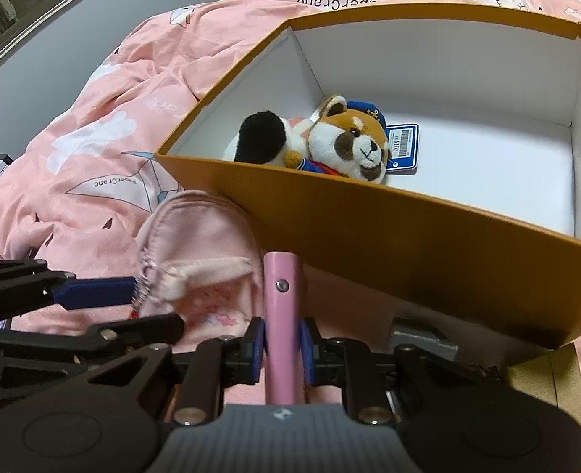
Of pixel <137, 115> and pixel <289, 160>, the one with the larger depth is pixel <137, 115>.
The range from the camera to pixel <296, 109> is 32.2 cm.
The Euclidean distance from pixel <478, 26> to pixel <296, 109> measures 20.7 cm.
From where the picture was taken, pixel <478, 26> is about 18.0 cm away.
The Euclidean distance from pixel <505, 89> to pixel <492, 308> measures 20.5 cm.
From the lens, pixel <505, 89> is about 21.3 cm away.
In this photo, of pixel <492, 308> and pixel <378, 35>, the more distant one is pixel <378, 35>.
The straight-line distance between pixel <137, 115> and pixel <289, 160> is 22.8 cm.
